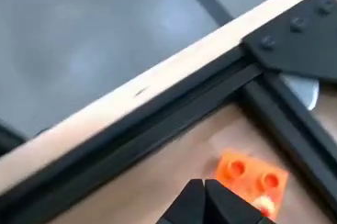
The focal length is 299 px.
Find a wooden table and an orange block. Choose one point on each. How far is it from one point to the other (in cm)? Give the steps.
Wooden table: at (155, 181), depth ≈ 15.6 cm
Orange block: at (251, 178), depth ≈ 14.4 cm
Difference across the image ≈ 4.7 cm
Depth difference = 15.6 - 14.4 = 1.2 cm
Straight-line distance = √(difference across the image² + depth difference²) = √(4.7² + 1.2²) = 4.9 cm
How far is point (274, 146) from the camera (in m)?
0.162
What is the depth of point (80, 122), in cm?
15.5
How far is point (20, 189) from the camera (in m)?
0.139
